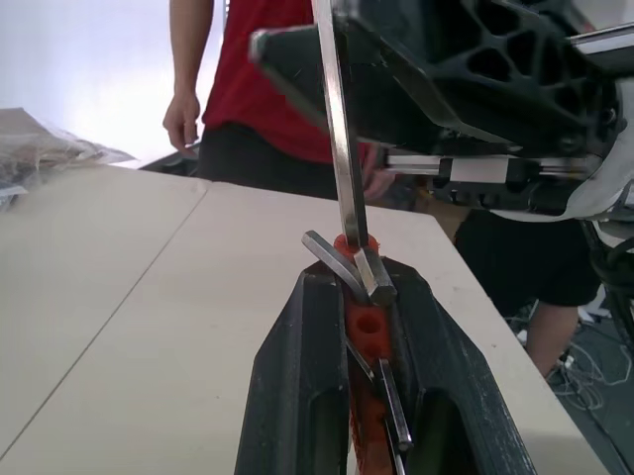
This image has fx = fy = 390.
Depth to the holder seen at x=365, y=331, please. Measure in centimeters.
7.7 cm
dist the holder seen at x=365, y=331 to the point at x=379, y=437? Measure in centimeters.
1.9 cm
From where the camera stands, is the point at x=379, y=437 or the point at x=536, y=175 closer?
the point at x=379, y=437
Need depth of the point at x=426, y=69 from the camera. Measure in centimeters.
6.8 cm
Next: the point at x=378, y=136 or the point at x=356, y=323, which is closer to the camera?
the point at x=356, y=323
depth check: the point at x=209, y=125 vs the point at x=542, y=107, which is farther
the point at x=209, y=125
